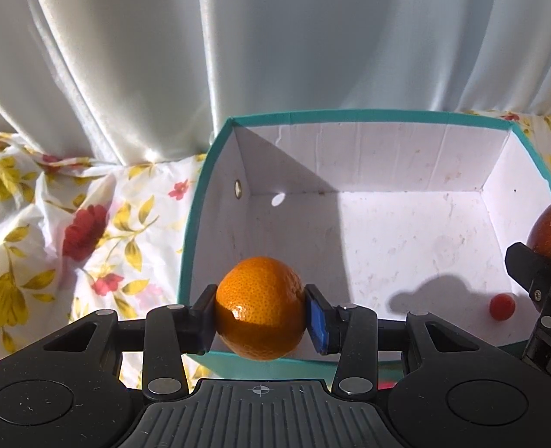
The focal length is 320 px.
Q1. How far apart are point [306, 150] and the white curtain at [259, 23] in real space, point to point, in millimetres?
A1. 136 millimetres or so.

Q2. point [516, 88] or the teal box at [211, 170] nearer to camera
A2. The teal box at [211, 170] sits closer.

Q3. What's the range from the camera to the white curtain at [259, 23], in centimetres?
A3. About 27.3 centimetres from the camera.

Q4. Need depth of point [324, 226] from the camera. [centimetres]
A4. Looks like 32.7 centimetres.

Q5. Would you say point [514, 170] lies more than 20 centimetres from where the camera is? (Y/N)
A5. Y

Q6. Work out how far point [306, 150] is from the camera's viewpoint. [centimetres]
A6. 30.4 centimetres or so.

